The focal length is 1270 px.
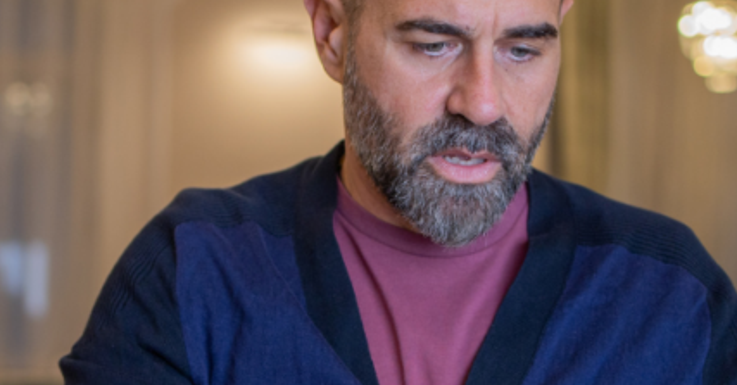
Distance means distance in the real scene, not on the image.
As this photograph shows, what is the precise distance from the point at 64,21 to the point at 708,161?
341 centimetres

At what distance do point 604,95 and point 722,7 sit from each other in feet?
3.96

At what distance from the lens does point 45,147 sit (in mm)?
5961

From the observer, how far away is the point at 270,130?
243 inches

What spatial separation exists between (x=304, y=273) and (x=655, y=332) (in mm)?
322

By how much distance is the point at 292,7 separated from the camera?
6238 millimetres

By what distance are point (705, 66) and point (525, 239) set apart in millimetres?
4668

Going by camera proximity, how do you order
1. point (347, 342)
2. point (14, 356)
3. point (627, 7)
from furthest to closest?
point (627, 7), point (14, 356), point (347, 342)

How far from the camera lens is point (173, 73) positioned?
6.11 m

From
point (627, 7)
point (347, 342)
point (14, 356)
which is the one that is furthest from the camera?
point (627, 7)

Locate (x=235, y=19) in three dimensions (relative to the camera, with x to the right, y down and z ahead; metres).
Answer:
(-0.64, -0.83, 6.18)

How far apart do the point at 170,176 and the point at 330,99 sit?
0.86 m

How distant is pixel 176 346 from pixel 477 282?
0.31 meters

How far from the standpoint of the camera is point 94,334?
1.15 meters

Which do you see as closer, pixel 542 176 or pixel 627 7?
pixel 542 176

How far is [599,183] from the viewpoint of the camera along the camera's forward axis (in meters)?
6.79

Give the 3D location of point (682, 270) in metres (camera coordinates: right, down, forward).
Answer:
(0.29, 0.07, 1.20)

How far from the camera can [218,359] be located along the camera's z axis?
3.72 feet

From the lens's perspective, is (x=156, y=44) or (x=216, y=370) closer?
(x=216, y=370)

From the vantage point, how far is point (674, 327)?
1.16 m

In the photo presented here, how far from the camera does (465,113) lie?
3.77 feet

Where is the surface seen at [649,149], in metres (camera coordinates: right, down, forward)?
(1.51, -0.22, 6.98)

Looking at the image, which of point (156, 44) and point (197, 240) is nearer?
point (197, 240)
